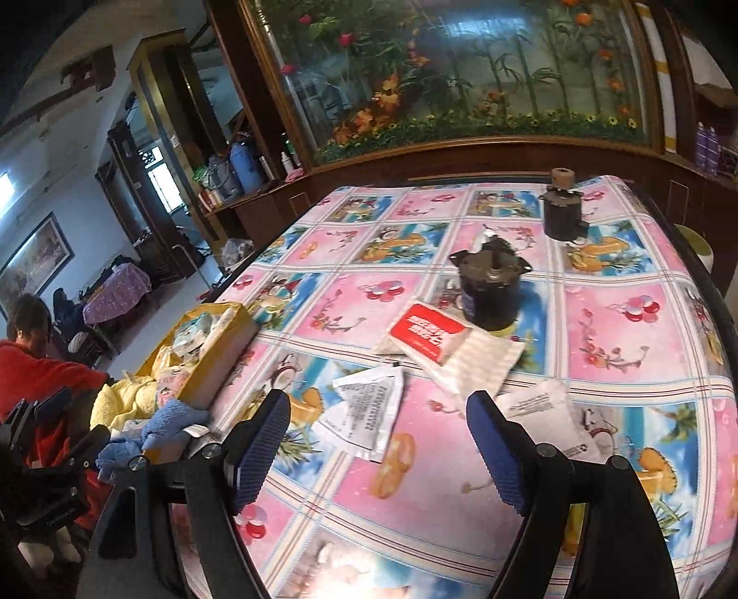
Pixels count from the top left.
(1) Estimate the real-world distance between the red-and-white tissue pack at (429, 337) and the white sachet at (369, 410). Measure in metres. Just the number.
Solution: 0.08
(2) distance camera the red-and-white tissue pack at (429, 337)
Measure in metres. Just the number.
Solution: 0.23
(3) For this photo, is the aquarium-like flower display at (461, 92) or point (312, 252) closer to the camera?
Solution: point (312, 252)
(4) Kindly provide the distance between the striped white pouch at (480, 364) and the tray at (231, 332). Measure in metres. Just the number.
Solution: 0.29
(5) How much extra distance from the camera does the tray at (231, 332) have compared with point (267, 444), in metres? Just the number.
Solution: 0.24
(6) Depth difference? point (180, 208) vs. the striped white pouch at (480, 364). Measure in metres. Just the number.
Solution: 3.58
